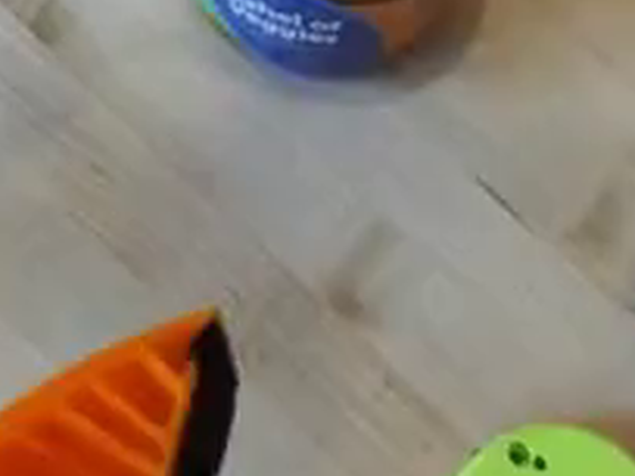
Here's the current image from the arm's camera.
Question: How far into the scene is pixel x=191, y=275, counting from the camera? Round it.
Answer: It's roughly 47 cm from the lens.

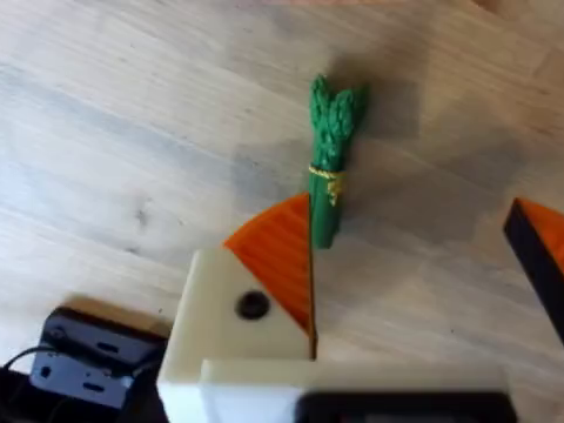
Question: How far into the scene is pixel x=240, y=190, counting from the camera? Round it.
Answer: It's roughly 28 cm from the lens.

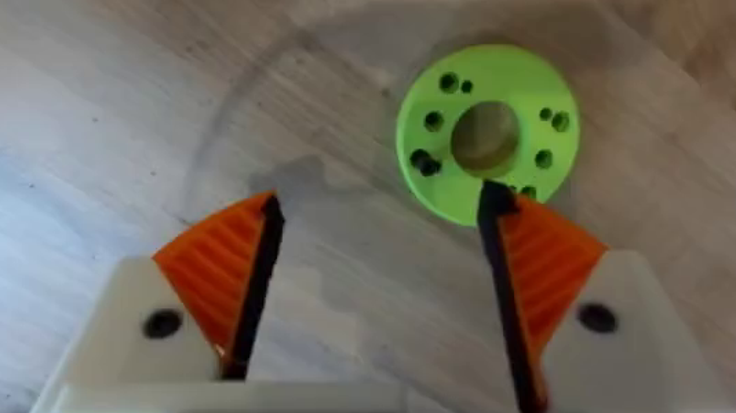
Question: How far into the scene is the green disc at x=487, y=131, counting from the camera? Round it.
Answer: It's roughly 26 cm from the lens.

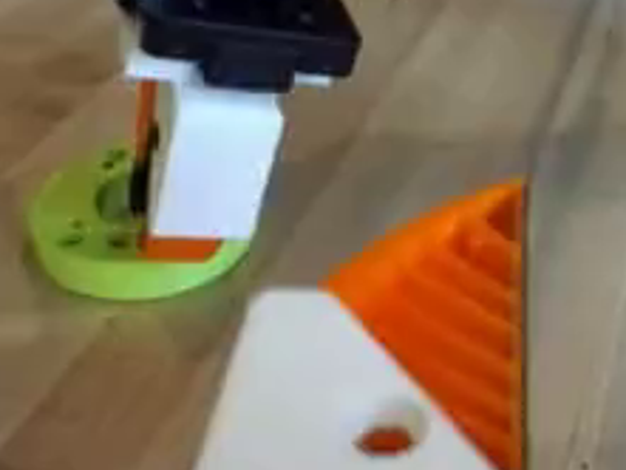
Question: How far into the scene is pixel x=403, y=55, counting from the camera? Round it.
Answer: It's roughly 57 cm from the lens.

